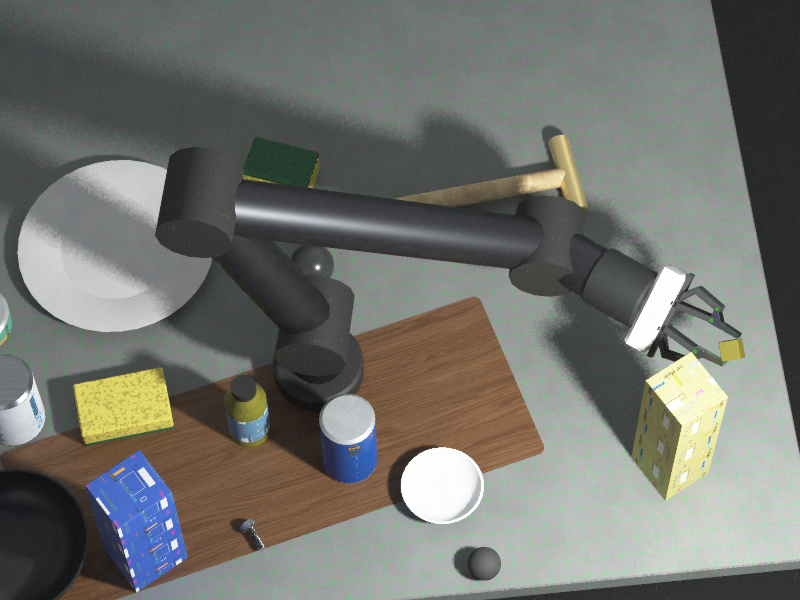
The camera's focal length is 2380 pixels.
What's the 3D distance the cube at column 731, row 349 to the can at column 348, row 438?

approximately 0.5 m

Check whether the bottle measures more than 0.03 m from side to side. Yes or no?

yes

